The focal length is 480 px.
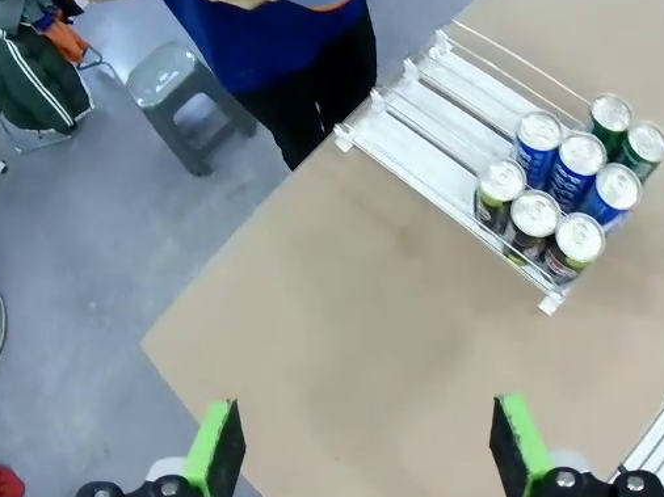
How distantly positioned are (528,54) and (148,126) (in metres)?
1.78

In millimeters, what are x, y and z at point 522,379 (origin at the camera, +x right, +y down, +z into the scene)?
(230, 159, 524)

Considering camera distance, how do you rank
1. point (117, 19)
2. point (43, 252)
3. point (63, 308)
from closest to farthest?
point (63, 308)
point (43, 252)
point (117, 19)

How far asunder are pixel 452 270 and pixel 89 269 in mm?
1739

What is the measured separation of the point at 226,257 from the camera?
67.3 cm

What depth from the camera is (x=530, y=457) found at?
10.5 centimetres

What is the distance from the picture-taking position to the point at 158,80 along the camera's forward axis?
1.48 m

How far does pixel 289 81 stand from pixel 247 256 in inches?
13.42

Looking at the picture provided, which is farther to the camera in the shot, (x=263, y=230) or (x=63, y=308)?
(x=63, y=308)

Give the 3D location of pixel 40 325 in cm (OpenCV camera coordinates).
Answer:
(-132.8, 33.8, 183.6)

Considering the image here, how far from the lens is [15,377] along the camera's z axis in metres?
1.80

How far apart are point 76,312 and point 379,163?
1.68 meters

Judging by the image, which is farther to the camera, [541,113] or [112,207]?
[112,207]

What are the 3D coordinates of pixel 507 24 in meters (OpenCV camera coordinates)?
(0.279, -0.369, 0.673)

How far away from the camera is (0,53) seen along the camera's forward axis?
1481 mm

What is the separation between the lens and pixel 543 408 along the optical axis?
507mm

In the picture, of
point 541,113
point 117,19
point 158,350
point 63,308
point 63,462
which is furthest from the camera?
point 117,19

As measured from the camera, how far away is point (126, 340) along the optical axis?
170.6 centimetres

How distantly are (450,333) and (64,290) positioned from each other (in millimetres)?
1851

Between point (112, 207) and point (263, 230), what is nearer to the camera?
point (263, 230)

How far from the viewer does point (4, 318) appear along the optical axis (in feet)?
6.18

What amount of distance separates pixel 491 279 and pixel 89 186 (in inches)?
77.64

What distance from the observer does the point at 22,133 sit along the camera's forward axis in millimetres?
2261
